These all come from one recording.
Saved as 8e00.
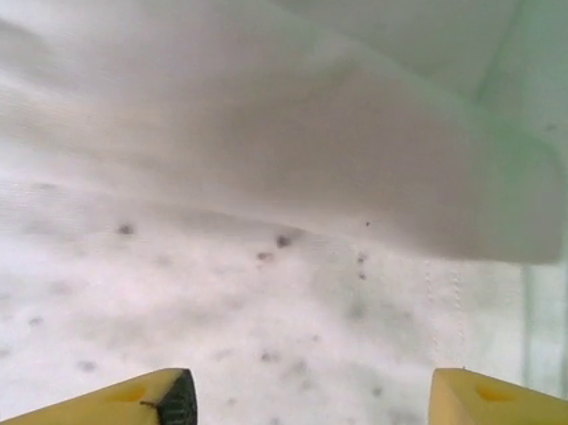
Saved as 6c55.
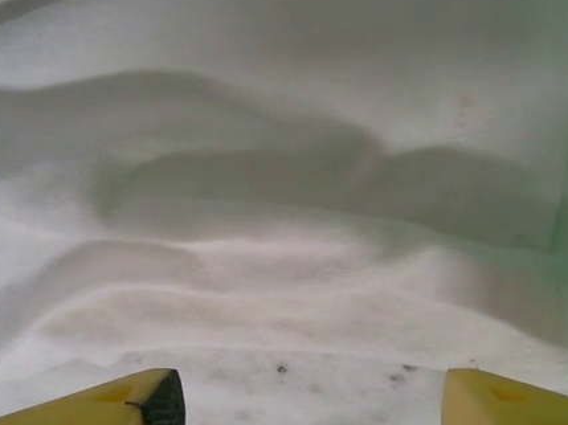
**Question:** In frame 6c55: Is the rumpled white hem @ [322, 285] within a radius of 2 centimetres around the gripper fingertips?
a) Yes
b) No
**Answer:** b

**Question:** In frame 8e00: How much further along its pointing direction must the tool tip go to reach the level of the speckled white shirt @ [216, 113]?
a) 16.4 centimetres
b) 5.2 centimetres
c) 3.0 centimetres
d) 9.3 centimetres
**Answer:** c

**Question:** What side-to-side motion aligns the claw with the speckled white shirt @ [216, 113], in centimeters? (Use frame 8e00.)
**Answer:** left: 1.8 centimetres

